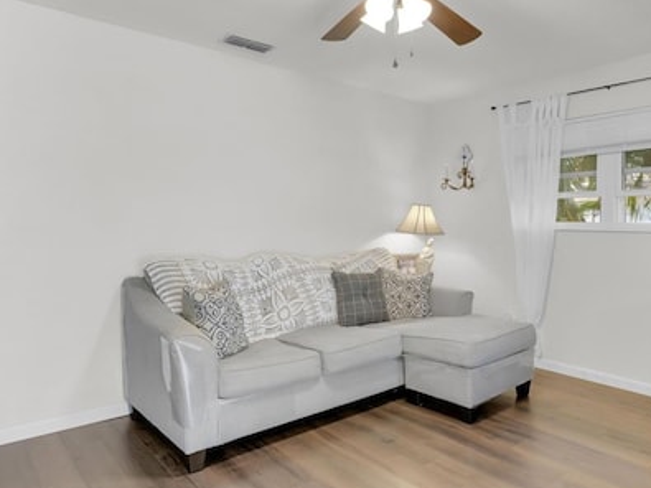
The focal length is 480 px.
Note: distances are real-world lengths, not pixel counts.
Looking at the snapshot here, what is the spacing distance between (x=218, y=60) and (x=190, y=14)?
652mm

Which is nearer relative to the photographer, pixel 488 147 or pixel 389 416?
pixel 389 416

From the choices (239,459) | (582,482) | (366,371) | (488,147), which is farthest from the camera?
(488,147)

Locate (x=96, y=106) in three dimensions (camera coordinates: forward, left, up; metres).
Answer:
(3.16, 1.36, 0.84)

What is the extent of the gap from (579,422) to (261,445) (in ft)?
6.13

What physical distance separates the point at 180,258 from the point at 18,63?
1405 millimetres

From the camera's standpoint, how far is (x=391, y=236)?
4637mm

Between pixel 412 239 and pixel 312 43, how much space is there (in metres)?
2.25

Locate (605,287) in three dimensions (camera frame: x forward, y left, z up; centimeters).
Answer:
(336, -209, -33)

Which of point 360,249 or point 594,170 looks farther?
point 360,249

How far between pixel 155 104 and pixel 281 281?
1.43m

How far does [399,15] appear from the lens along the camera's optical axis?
6.64 ft

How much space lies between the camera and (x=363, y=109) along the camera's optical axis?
14.4 feet

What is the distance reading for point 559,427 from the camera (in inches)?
107

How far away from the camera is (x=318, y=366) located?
2817 mm

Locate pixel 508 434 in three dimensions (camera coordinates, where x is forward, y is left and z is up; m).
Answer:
(2.67, -1.05, -1.09)

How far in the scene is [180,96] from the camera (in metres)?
3.43

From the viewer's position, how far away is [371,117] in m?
4.44

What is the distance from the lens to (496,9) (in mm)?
2557

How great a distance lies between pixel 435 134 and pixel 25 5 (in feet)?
10.9

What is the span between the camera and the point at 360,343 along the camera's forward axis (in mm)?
2991

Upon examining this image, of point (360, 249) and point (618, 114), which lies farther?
point (360, 249)

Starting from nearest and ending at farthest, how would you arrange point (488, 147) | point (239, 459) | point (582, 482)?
point (582, 482)
point (239, 459)
point (488, 147)
